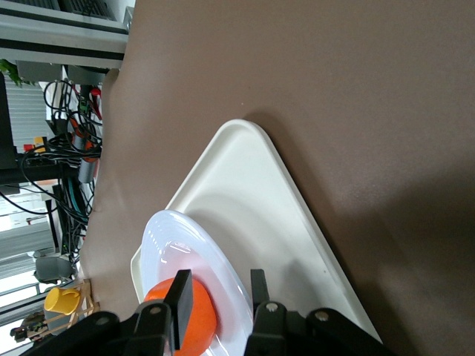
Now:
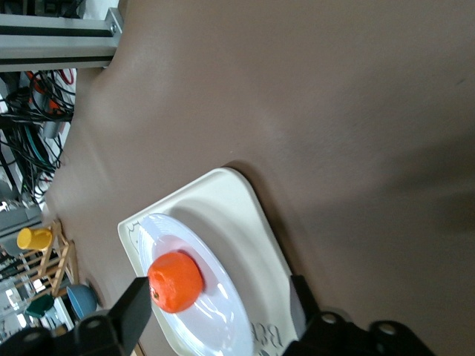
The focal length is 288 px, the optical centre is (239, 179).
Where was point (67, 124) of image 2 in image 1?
[98, 162]
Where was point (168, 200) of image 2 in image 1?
[177, 205]
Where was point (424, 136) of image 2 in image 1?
out of view
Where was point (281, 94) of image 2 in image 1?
out of view
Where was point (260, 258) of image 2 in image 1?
[292, 254]
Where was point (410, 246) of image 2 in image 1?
out of view
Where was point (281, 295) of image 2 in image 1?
hidden
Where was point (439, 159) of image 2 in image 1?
out of view
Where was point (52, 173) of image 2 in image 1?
[86, 226]
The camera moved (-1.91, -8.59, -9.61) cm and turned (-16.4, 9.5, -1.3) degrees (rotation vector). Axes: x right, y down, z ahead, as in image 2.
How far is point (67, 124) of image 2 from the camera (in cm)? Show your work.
In image 1: (98, 162)
Lens distortion: small
Corrected for the turn = (98, 162) rotated by (16.4, -9.5, 1.3) degrees = (22, 64)
Shift in y = 64 - 124 = -60 px
Pixels from centre = 64 - 179 = -115 px
Depth = (focal length * move down - pixels from centre * move ahead) / shift = (288 * (-8.59) - (-115) * (-9.61)) / (-60) = (-2473.92 - 1105.15) / (-60) = -3579.07 / (-60) = 59.7 cm
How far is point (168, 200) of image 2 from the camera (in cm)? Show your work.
In image 1: (177, 205)
Lens distortion: small
Corrected for the turn = (177, 205) rotated by (16.4, -9.5, 1.3) degrees = (123, 119)
Shift in y = 119 - 200 = -81 px
Pixels from centre = 119 - 179 = -60 px
Depth = (focal length * move down - pixels from centre * move ahead) / shift = (288 * (-8.59) - (-60) * (-9.61)) / (-81) = (-2473.92 - 576.6) / (-81) = -3050.52 / (-81) = 37.7 cm
